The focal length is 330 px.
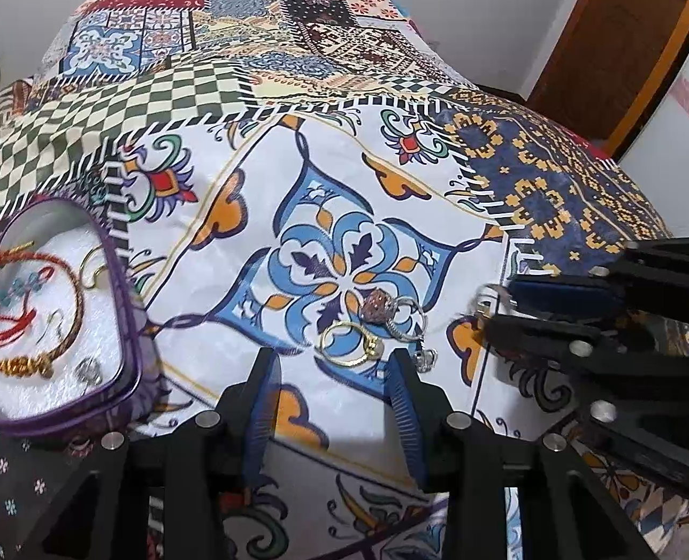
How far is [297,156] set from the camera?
0.152 m

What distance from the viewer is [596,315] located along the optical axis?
11.3 cm

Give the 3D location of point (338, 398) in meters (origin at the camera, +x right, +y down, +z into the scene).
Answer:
(-0.002, 0.045, 0.119)

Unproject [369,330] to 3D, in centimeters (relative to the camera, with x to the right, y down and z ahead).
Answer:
(1.1, 2.1, 13.8)

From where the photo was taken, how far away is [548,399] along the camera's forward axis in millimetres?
115

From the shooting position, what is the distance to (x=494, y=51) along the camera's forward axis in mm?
1462

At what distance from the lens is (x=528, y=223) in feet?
0.535

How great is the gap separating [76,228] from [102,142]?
64 millimetres

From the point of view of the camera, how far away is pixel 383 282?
0.493 feet

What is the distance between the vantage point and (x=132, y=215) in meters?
0.133

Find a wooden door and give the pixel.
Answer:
(619, 39)

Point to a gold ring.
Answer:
(349, 344)

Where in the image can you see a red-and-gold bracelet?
(15,365)

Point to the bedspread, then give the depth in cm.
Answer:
[313,146], 15.7 cm

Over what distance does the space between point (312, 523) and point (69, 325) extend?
110mm

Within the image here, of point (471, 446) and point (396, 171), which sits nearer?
point (471, 446)

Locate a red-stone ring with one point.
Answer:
(377, 306)

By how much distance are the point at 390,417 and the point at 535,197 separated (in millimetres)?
149

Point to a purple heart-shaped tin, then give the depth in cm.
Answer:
(130, 337), 8.7 cm

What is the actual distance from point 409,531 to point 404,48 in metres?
0.664

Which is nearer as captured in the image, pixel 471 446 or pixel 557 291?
pixel 471 446

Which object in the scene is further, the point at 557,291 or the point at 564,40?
the point at 564,40

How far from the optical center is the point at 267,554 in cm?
8.0
